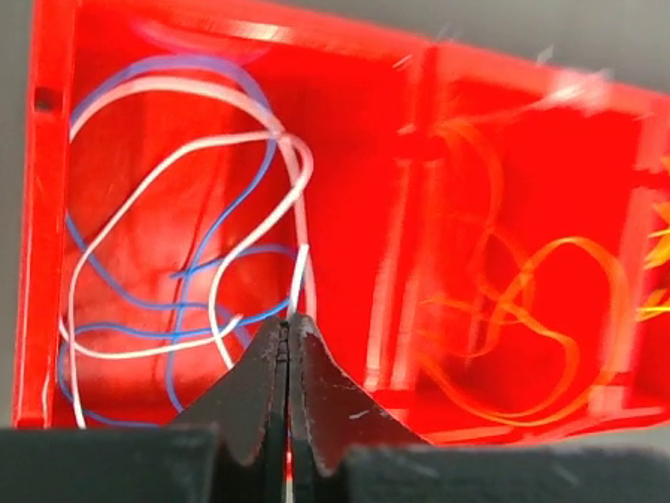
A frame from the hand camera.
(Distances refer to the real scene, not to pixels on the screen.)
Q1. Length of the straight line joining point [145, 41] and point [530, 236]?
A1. 20.7 cm.

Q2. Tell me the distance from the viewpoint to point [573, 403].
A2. 27.0 cm.

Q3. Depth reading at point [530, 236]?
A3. 29.8 cm.

